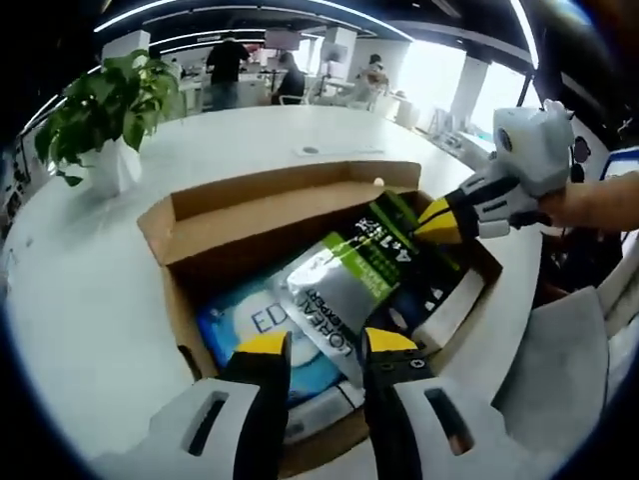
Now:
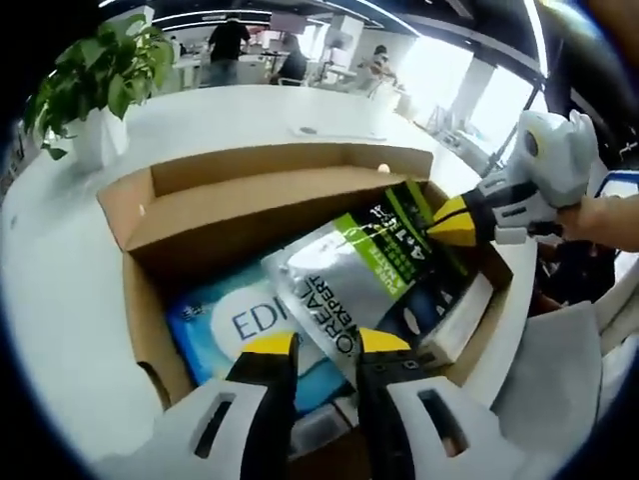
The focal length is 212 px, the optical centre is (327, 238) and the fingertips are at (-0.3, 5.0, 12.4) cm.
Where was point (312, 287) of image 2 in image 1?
[307, 297]
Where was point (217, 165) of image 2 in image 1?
[230, 190]
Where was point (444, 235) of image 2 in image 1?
[431, 235]
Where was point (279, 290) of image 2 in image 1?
[281, 301]
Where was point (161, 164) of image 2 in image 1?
[180, 191]
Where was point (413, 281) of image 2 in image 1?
[398, 283]
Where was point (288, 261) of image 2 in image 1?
[287, 279]
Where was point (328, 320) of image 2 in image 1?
[322, 322]
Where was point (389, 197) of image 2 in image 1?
[374, 209]
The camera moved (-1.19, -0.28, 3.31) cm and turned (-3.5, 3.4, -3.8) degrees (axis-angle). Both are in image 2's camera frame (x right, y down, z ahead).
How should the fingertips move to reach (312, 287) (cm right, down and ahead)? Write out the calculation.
Match in image 1: (307, 297)
Lens distortion: too large to triangulate
Depth by eye: about 13.6 cm
Right of the camera = (x - centre x) * depth / focal length = (312 - 327) * 13.6 / 212 = -1.0 cm
Down from the camera = (y - centre y) * depth / focal length = (287 - 238) * 13.6 / 212 = 3.1 cm
From the fingertips = (right, down, depth) - fingertips = (-1.0, 3.1, 13.6) - (-0.3, 5.0, 12.4) = (-0.7, -1.9, 1.2) cm
If I closed now, would that point be between the fingertips? no
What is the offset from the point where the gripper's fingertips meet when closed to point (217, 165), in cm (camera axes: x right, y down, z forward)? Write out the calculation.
Match in image 1: (230, 190)
Lens distortion: too large to triangulate
Depth by eye: about 22.0 cm
Right of the camera: about -13.3 cm
Down from the camera: about -8.8 cm
From the fingertips = (right, down, depth) - fingertips = (-13.3, -8.8, 22.0) - (-0.3, 5.0, 12.4) = (-13.0, -13.8, 9.6) cm
If I closed now, would that point be between the fingertips? no
